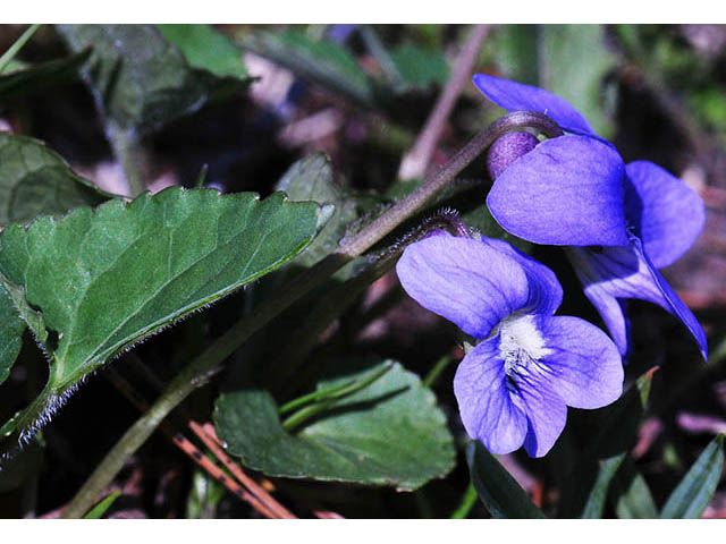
- viewer distance to the plant stem seen at (289, 298): 15.2cm
- the second violet flower seen at (597, 210) length: 4.1cm
- dist the second violet flower seen at (597, 210) to the plant stem seen at (289, 298): 3.6cm
